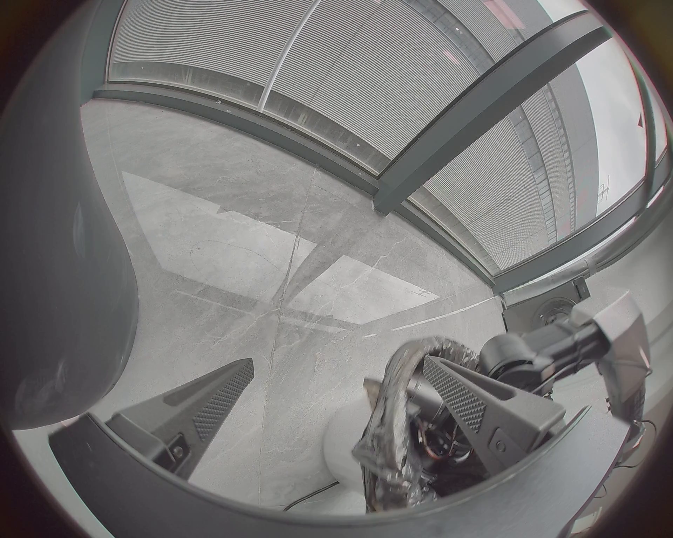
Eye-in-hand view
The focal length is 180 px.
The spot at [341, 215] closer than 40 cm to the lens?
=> No
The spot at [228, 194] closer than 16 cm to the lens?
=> No
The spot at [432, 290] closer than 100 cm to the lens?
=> Yes
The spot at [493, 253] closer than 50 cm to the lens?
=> No
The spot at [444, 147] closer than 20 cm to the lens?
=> No
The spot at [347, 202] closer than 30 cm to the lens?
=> No
